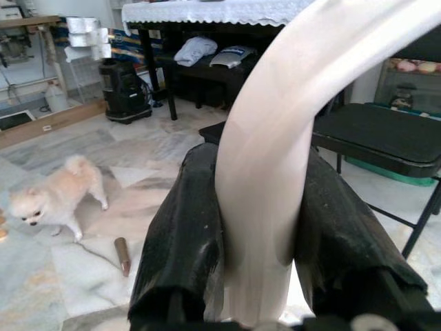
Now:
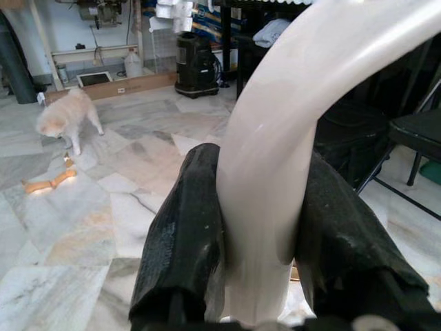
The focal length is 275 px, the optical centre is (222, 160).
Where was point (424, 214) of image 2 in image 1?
hidden
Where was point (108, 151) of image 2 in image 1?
hidden
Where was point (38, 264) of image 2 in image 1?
out of view
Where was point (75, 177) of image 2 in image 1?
[6, 238]
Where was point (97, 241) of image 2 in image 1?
[42, 305]
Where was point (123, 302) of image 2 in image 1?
out of view
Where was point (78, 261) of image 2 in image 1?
out of view
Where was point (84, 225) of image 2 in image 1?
[24, 291]
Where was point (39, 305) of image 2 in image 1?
out of view
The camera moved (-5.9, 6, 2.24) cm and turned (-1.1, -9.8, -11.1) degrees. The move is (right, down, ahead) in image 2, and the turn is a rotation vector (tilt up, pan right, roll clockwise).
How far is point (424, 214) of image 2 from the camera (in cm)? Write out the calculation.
Match in image 1: hidden, so can't triangulate
Depth by eye ≈ 106.0 cm
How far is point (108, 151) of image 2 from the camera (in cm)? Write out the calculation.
Match in image 1: hidden, so can't triangulate
Depth by eye ≈ 137.1 cm
